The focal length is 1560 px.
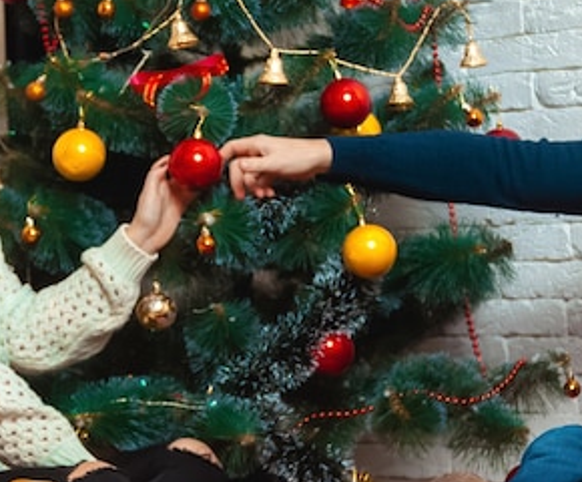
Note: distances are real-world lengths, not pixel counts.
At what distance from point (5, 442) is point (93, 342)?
1.17ft

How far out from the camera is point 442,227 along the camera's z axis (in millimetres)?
2886

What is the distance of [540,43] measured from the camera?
3.25 meters

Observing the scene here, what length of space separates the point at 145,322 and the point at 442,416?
575mm

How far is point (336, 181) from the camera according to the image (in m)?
2.68

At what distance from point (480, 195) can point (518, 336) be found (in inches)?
30.6

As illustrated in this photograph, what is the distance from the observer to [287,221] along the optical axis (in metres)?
2.72

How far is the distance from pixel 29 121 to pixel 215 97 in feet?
1.34

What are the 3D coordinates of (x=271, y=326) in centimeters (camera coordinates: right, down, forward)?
(-3, 15, 279)

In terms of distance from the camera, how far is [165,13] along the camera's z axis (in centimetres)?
269

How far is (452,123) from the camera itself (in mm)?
2783

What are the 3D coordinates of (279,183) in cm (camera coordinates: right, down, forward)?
(-2, -10, 269)

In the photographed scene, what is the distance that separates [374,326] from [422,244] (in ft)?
1.06

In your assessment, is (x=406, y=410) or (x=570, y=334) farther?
(x=570, y=334)

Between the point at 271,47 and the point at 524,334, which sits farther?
the point at 524,334

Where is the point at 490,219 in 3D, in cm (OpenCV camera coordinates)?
(43, -5, 334)

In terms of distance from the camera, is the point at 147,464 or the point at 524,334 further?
the point at 524,334

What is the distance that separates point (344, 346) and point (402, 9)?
0.61 m

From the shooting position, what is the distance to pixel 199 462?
2.56 meters

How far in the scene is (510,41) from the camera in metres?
3.29

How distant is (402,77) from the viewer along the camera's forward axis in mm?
2762
